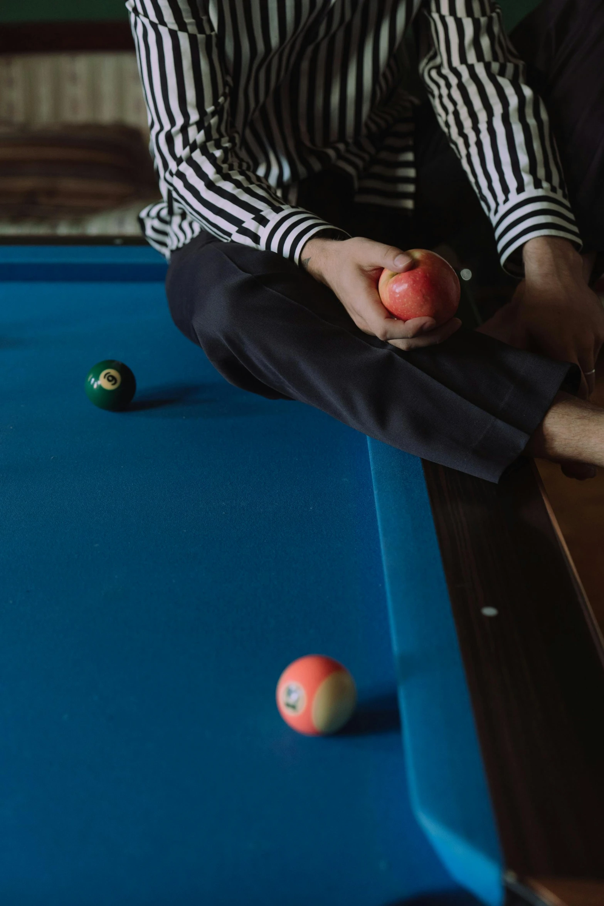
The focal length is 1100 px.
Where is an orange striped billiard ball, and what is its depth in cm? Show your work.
Position in the image: (316, 695)
Edge pixels: (299, 658), (333, 732)
Apparent span = sqrt((333 - 299)**2 + (732 - 658)**2) = 81 px
True span ~ 5.9 cm
Distance from the camera = focal length * true span / apparent span = 1100 * 5.9 / 81 = 80.1 cm
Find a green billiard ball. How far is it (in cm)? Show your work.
Position in the image: (110, 385)
Edge pixels: (93, 365), (127, 405)
Apparent span = sqrt((127 - 93)**2 + (405 - 365)**2) = 52 px
True span ~ 5.6 cm
Distance from the camera = focal length * true span / apparent span = 1100 * 5.6 / 52 = 118.5 cm
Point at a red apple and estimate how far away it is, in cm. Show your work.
Position in the image: (421, 288)
Edge pixels: (379, 291), (458, 285)
Apparent span = sqrt((458 - 379)**2 + (291 - 285)**2) = 79 px
True span ~ 7.5 cm
Distance from the camera = focal length * true span / apparent span = 1100 * 7.5 / 79 = 104.4 cm
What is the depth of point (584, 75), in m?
1.347
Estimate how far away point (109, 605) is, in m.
0.900
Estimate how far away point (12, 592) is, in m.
0.918
